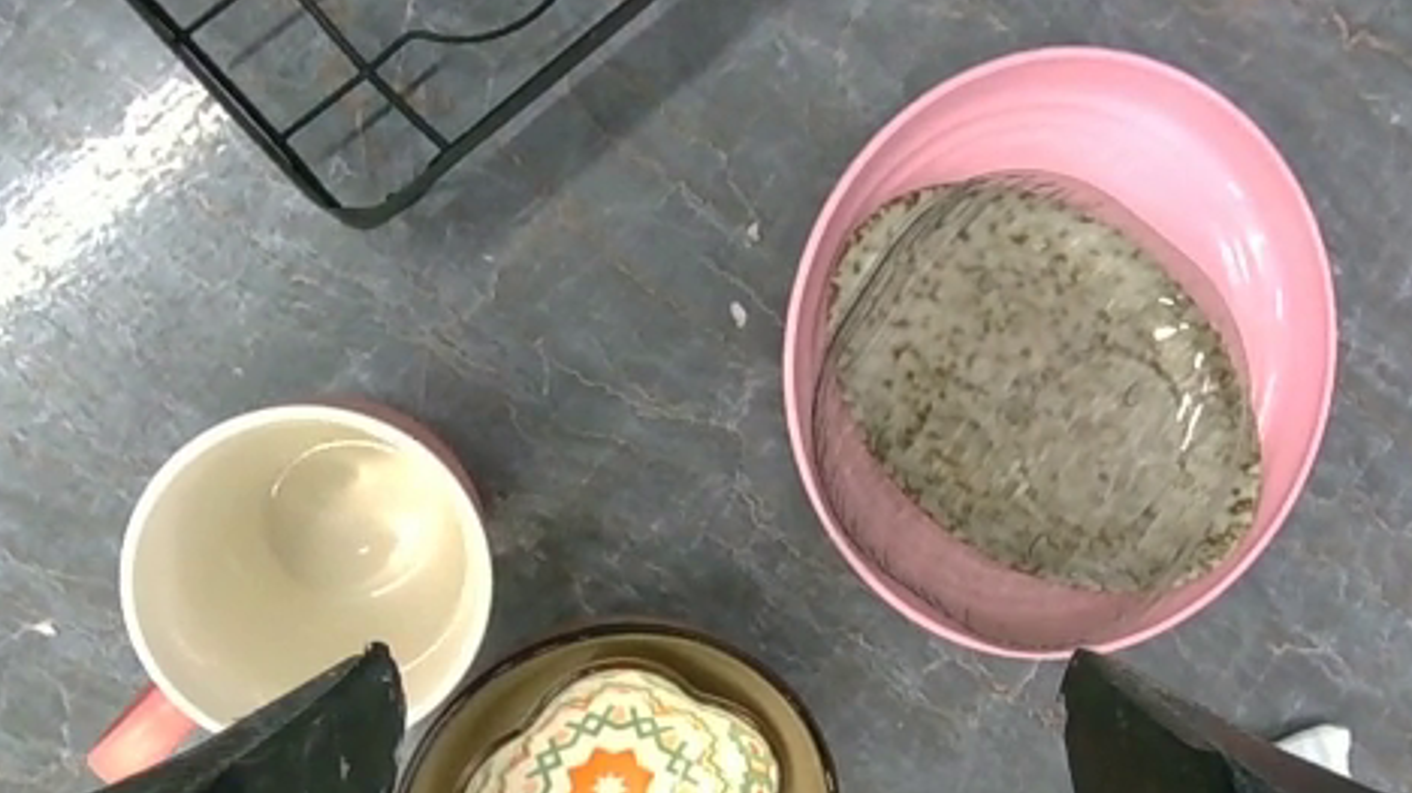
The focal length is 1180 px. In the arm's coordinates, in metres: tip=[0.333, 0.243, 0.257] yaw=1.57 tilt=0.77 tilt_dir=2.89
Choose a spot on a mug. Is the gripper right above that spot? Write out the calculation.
Mug: at (312, 535)
Where the gripper would land: (563, 491)
Error right in the image ≈ -0.078 m
Error up in the image ≈ -0.011 m
Image right, in the arm's axes = (cos(yaw), sin(yaw)) = (cos(1.57), sin(1.57)) = (0.001, 1.000)
Image up, in the arm's axes = (-sin(yaw), cos(yaw)) = (-1.000, 0.001)
Move = error right × image right + error up × image up = -0.078 × (0.001, 1.000) + (-0.011) × (-1.000, 0.001) = (0.011, -0.078) m
New position = tip + move = (0.333, 0.243) + (0.011, -0.078) = (0.344, 0.165) m
Distance to move = √(0.011² + (-0.078)²) = 0.079 m
Lined up (within 0.02 m)? 0.079 ≥ 0.02, so no
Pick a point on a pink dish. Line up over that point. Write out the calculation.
Pink dish: at (1123, 122)
Where the gripper would land: (563, 491)
Error right in the image ≈ 0.185 m
Error up in the image ≈ 0.119 m
Image right, in the arm's axes = (cos(yaw), sin(yaw)) = (cos(1.57), sin(1.57)) = (0.001, 1.000)
Image up, in the arm's axes = (-sin(yaw), cos(yaw)) = (-1.000, 0.001)
Move = error right × image right + error up × image up = 0.185 × (0.001, 1.000) + 0.119 × (-1.000, 0.001) = (-0.119, 0.185) m
New position = tip + move = (0.333, 0.243) + (-0.119, 0.185) = (0.214, 0.428) m
Distance to move = √((-0.119)² + 0.185²) = 0.220 m
Already lined up (within 0.02 m)? 0.220 ≥ 0.02, so no
